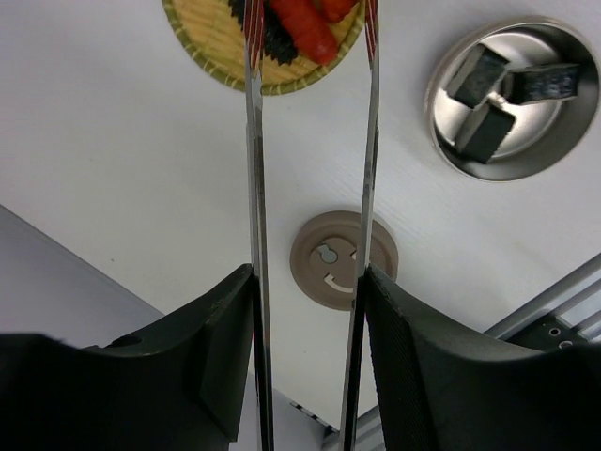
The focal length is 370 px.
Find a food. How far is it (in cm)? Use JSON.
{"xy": [299, 16], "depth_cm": 27.4}
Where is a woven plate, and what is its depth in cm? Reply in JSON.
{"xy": [205, 27], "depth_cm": 31.5}
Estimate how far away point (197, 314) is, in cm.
9.3
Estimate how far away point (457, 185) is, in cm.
34.2
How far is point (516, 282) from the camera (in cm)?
37.3
